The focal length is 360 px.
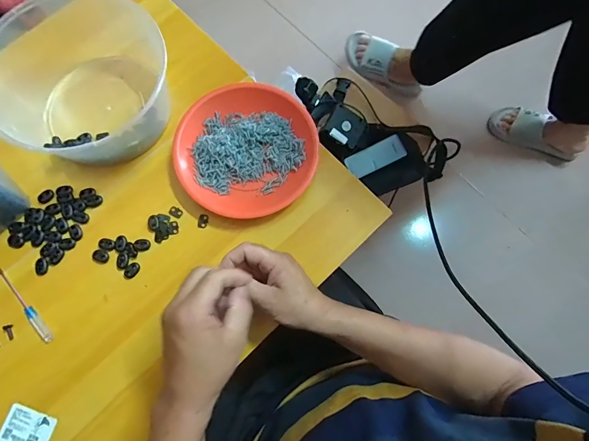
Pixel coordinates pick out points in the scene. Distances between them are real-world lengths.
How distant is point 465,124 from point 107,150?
3.303 ft

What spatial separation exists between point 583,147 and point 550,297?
0.453m

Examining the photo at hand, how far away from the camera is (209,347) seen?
320 mm

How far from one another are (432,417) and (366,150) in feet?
1.796

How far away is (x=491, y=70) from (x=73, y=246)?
122.7 cm

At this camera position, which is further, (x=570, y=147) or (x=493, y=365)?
(x=570, y=147)

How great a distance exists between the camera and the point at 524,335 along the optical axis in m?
1.142

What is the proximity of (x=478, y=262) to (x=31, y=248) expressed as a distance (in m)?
1.166

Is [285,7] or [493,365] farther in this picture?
[285,7]

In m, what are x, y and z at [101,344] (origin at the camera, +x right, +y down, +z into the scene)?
(-0.246, 0.158, 0.460)

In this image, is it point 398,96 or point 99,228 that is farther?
point 398,96

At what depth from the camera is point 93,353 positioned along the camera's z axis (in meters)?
0.457

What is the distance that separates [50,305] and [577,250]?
131.7cm

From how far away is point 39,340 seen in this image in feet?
1.510

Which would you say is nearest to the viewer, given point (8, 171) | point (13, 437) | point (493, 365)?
point (493, 365)

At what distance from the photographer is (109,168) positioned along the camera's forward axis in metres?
0.512

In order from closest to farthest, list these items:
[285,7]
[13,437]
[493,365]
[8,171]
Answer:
[493,365] < [13,437] < [8,171] < [285,7]

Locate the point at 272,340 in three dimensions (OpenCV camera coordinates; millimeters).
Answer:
(-32, 176, 531)

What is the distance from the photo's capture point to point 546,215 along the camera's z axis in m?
1.085

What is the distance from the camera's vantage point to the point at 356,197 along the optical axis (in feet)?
1.660

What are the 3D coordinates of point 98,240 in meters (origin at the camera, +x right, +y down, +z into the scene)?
(-0.262, 0.027, 0.484)

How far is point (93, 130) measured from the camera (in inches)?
20.70

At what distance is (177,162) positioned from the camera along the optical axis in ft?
1.596
